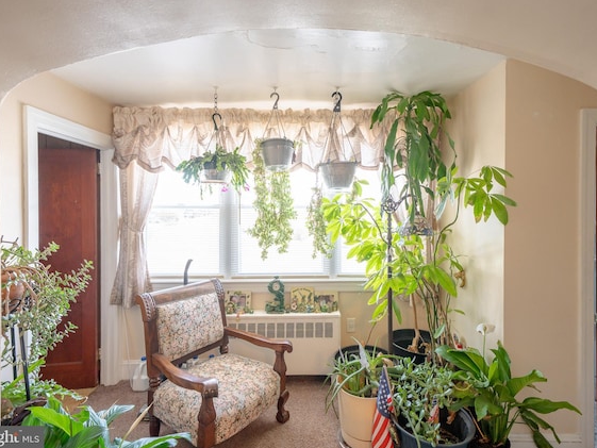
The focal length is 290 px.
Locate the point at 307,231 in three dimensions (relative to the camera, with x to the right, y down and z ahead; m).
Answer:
(0.08, 0.07, 2.63)

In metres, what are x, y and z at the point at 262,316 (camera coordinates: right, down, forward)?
(-0.30, 0.78, 2.50)

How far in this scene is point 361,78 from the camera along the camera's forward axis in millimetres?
1946

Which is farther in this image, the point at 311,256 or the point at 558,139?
the point at 311,256

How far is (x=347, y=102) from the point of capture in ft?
7.64

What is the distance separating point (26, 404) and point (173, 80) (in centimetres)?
188

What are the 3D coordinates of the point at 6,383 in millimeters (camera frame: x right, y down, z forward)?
(-1237, 679, 1307)

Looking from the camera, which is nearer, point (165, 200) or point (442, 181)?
point (442, 181)

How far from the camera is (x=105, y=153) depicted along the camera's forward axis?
2.49 meters

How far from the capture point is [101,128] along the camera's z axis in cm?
238

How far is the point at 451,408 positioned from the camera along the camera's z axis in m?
1.48

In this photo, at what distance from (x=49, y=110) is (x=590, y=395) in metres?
3.73

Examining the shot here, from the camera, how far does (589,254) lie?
1.61m

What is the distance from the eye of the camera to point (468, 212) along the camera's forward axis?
2062 millimetres

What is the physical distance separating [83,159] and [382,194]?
240 centimetres

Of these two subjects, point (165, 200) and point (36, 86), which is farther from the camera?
point (165, 200)

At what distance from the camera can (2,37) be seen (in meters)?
0.80

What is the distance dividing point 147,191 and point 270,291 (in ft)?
4.40

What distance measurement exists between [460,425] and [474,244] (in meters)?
1.10

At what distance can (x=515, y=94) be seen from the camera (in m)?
1.66

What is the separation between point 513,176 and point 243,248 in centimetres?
213
